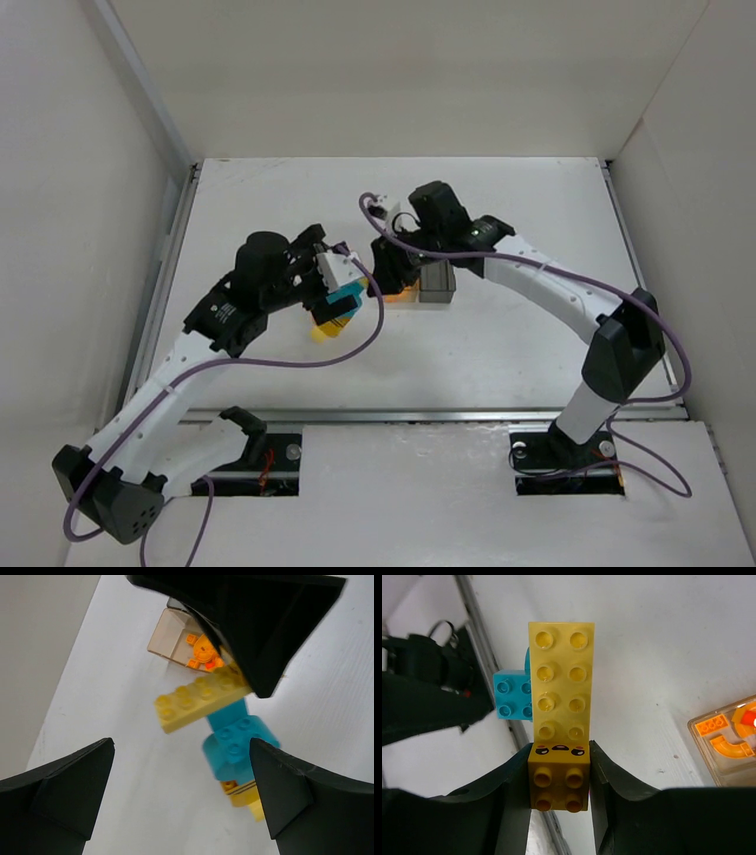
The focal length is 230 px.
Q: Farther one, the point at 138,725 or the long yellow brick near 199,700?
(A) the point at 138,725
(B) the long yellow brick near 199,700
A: A
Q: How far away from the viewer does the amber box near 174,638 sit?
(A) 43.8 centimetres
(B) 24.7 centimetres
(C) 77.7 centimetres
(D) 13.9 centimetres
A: A
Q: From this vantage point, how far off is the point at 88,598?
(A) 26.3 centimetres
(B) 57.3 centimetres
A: B
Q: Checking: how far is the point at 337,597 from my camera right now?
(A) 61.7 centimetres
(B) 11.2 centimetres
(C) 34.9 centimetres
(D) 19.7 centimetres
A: B
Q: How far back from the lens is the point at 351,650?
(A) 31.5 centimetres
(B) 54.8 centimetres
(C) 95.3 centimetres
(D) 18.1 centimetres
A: A
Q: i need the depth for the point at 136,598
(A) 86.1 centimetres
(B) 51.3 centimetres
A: B
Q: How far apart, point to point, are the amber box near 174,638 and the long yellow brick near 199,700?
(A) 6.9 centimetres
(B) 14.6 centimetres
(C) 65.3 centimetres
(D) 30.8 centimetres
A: D
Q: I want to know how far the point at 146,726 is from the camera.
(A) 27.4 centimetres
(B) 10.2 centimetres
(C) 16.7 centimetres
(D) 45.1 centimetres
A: D
